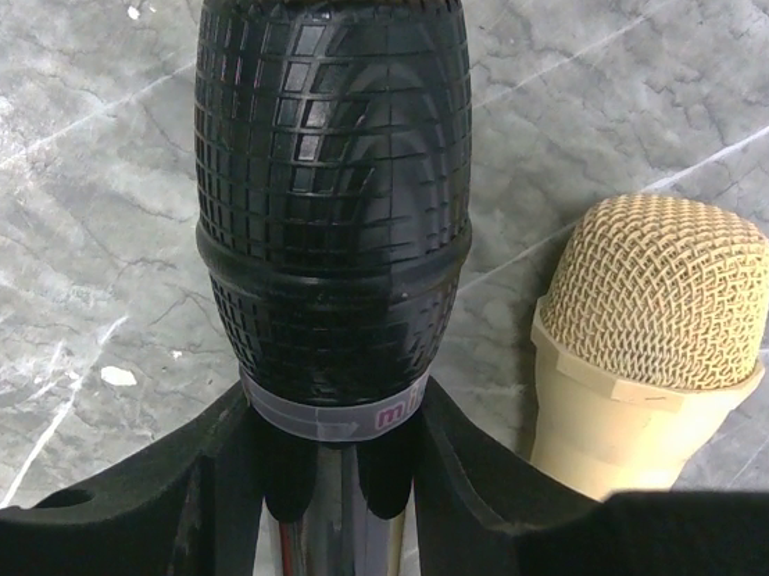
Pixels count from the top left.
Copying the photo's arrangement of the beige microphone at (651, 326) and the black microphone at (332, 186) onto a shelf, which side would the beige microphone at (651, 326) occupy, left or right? right
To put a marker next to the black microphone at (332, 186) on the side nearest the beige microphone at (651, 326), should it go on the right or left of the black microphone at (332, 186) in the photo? right
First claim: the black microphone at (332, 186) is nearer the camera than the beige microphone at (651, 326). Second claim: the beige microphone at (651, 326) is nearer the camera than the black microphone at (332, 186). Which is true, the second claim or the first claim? the first claim
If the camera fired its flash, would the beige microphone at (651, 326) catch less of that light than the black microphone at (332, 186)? yes
